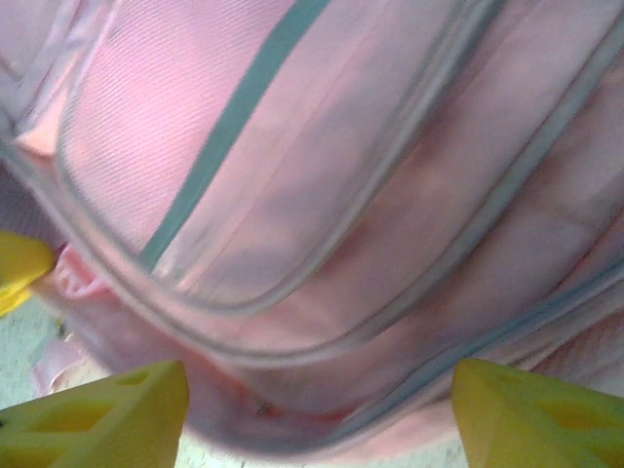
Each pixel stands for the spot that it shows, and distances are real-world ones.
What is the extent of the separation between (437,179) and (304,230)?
4.2 centimetres

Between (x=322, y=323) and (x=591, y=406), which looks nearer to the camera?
(x=591, y=406)

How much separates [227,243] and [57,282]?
12.5 cm

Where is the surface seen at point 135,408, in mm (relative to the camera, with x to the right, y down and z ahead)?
(-33, 31, 69)

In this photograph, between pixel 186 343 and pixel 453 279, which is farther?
pixel 186 343

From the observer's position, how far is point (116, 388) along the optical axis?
2.96 inches

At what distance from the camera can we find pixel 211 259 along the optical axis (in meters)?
0.13

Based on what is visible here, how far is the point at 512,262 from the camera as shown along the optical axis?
0.359 ft

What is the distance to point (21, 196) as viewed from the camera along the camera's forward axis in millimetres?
220

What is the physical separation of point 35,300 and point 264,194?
9.61 inches

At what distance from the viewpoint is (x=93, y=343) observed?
0.17 metres

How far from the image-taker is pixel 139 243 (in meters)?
0.15

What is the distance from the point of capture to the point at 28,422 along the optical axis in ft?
0.21

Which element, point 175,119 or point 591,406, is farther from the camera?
point 175,119

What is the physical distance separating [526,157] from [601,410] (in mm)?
64

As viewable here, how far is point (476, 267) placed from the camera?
113 mm

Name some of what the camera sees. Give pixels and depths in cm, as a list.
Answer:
- student bag (322, 215): 11.7 cm

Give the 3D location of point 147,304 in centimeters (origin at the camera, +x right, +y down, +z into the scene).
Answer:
(-6.8, 2.7, 15.6)
